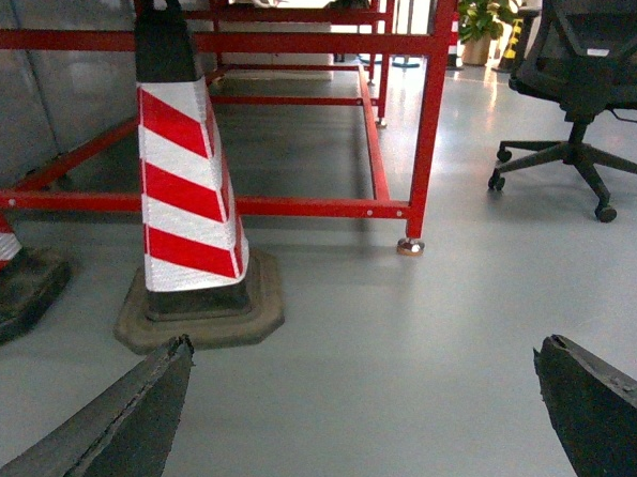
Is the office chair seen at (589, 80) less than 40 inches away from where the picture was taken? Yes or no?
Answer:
No.
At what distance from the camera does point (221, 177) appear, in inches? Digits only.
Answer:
35.4
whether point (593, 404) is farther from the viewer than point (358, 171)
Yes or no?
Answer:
No.
